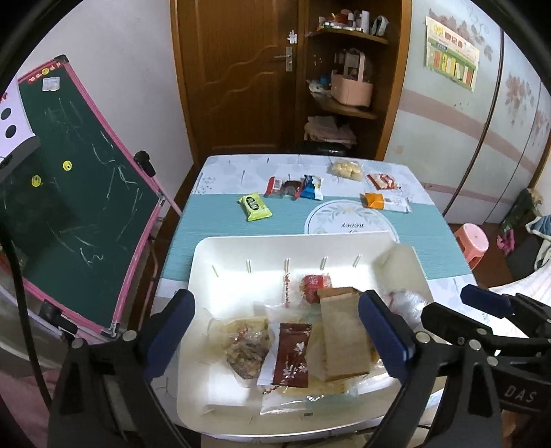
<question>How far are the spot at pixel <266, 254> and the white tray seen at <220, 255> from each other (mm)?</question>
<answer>66</answer>
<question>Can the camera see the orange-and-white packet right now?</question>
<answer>Yes</answer>
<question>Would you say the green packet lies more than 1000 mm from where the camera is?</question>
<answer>No</answer>
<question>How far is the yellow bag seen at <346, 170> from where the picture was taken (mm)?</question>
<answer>504</answer>
